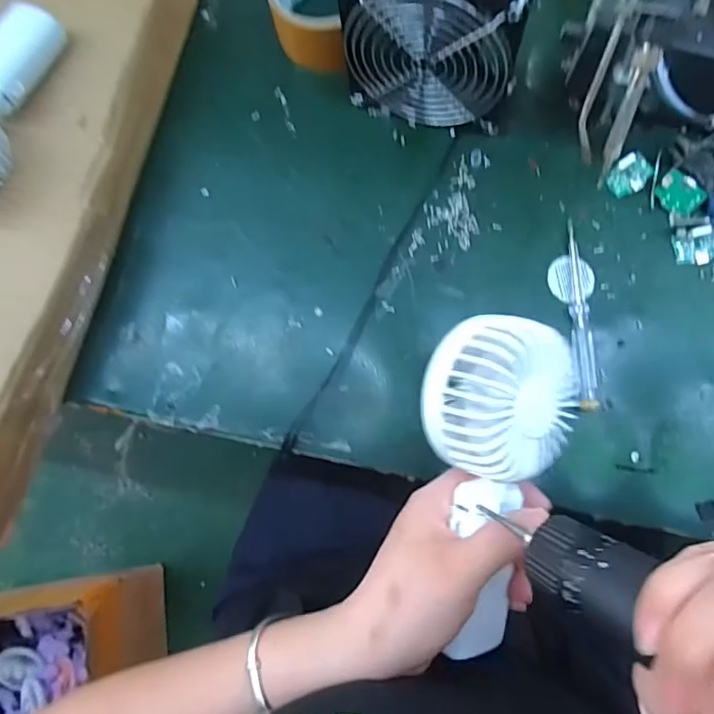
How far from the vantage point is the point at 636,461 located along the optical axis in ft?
1.125

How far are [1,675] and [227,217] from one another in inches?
38.32

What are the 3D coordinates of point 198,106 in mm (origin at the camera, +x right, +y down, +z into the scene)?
(-131, -210, 424)

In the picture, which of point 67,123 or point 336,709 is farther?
point 67,123

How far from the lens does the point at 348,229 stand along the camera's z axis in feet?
1.301

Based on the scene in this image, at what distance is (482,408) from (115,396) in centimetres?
27.8

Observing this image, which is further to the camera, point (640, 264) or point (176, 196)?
point (176, 196)

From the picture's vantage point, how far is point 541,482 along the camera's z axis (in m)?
0.353

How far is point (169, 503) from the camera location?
1.110 m

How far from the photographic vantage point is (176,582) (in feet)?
3.598

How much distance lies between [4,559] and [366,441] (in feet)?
3.608

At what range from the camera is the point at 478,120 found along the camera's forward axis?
15.21 inches

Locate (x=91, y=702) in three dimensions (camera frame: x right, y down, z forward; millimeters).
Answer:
(-145, 189, 284)

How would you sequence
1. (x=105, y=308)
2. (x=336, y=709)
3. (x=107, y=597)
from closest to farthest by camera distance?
(x=336, y=709) < (x=105, y=308) < (x=107, y=597)

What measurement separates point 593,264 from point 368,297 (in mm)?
170

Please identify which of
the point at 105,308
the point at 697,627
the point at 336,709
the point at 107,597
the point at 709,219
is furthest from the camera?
the point at 107,597

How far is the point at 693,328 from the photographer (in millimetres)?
361

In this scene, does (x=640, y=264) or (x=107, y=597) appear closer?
(x=640, y=264)

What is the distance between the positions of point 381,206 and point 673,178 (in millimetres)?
214

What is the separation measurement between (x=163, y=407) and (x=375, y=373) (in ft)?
0.528

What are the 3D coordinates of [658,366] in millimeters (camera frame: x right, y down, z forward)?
(216, 6, 357)

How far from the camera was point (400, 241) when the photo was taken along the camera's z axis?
39.1 cm

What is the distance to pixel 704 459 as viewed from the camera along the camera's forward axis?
344 millimetres
